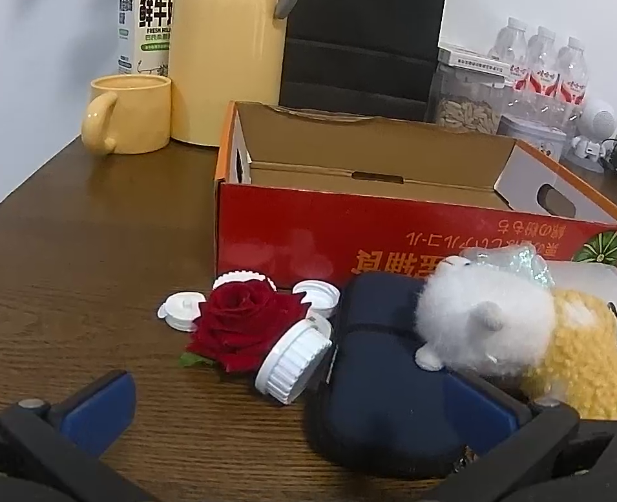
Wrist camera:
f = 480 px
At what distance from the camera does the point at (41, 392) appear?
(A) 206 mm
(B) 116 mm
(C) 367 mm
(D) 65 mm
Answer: (A) 206 mm
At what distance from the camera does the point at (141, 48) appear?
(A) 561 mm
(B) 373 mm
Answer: (A) 561 mm
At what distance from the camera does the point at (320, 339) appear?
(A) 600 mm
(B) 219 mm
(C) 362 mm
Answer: (B) 219 mm
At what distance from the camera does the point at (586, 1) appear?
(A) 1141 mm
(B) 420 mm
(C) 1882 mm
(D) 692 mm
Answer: (D) 692 mm
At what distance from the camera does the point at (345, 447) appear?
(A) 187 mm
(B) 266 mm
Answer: (A) 187 mm
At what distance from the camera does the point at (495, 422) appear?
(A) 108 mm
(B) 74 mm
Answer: (A) 108 mm
